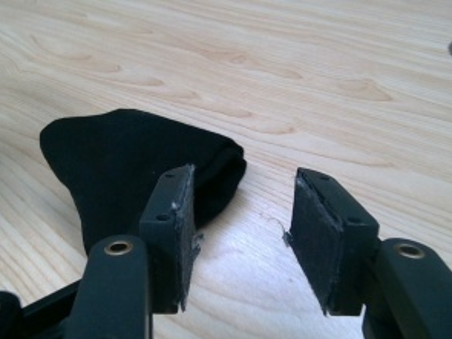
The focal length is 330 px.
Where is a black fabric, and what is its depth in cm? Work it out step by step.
Location: (111, 151)
Opposite edges: (67, 186), (240, 149)
Span in pixels = √((240 − 67)² + (186 − 149)²) = 177 px
Actual span ≈ 9.4 cm
Distance = focal length × actual span / span in pixels = 330 × 9.4 / 177 = 17.5 cm
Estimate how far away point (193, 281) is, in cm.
16.6
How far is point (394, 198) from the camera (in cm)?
18.5
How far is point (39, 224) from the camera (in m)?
0.20
